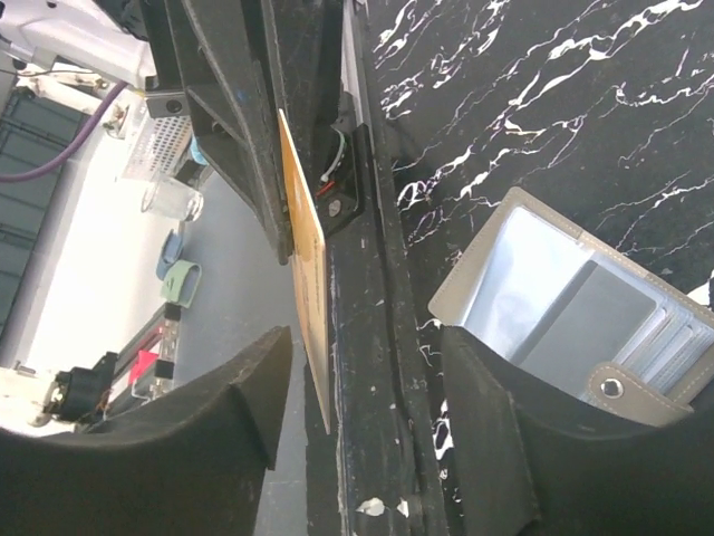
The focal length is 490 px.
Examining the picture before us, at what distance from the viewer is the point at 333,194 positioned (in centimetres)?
55.2

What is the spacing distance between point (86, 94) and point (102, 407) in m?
0.88

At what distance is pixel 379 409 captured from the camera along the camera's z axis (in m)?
0.40

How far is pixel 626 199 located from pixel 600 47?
0.12m

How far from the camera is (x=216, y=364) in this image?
67.5 cm

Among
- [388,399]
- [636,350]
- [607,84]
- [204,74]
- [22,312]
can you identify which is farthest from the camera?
[22,312]

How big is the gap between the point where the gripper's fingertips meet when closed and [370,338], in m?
0.28

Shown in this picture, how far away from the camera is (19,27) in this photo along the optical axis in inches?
15.70

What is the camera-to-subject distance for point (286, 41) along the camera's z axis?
0.15m

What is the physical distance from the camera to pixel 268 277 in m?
0.63

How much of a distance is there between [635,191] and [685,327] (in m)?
0.10

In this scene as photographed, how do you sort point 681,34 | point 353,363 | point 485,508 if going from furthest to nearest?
1. point 353,363
2. point 681,34
3. point 485,508

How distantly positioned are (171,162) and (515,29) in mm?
896

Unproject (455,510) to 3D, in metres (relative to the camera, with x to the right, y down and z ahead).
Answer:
(0.064, 0.156, 0.306)

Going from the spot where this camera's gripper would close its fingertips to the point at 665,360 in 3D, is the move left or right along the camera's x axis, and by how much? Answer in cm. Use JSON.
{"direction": "right", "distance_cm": 13.9}

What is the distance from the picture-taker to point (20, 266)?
2.15 meters

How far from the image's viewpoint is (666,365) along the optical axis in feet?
0.71

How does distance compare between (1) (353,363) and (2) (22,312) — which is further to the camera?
(2) (22,312)

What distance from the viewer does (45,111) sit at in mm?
2585

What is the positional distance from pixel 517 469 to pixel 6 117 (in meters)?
3.05

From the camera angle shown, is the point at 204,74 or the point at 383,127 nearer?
the point at 204,74

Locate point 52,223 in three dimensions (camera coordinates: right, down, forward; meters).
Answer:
(-1.445, -0.209, 2.331)

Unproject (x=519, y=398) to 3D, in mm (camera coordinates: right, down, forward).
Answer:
(29, 23, 84)

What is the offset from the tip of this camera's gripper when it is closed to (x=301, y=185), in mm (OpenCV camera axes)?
(-17, -41, -25)

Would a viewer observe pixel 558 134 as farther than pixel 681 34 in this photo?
Yes

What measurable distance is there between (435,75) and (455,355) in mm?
418

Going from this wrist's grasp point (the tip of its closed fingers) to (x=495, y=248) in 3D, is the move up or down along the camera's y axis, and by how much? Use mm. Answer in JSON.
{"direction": "up", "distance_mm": 33}
